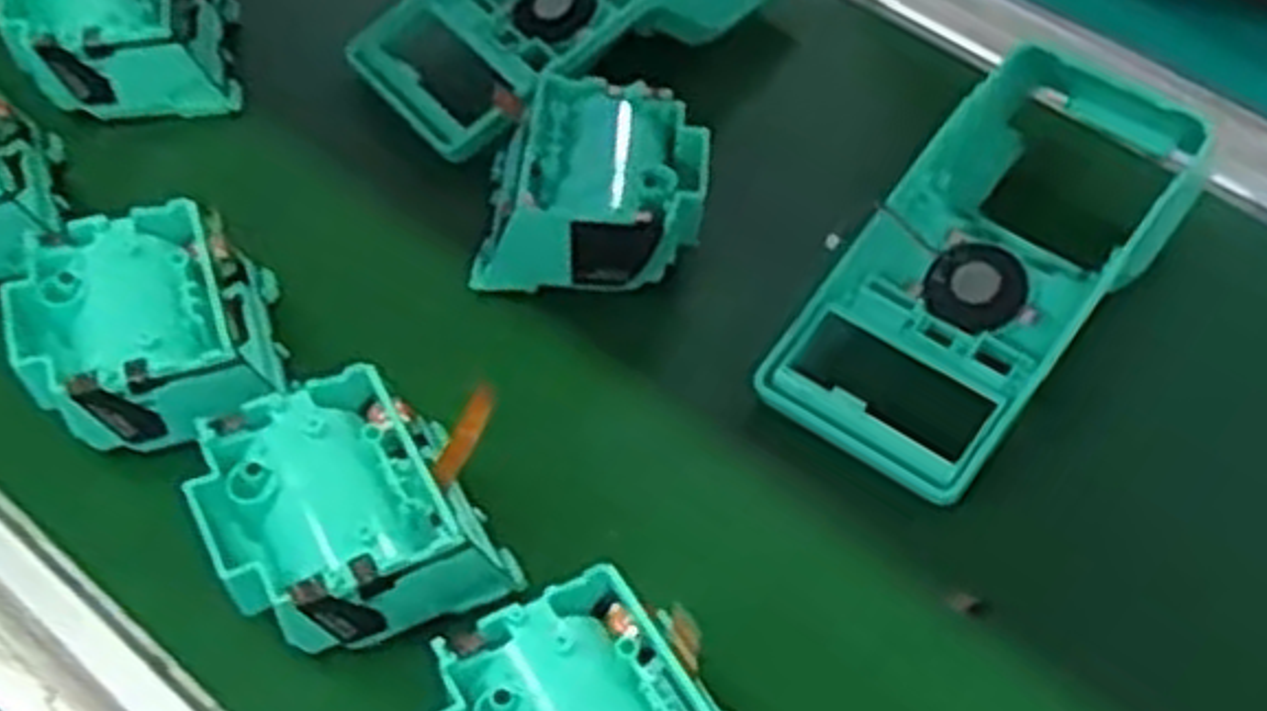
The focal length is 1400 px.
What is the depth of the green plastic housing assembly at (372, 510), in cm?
41.4
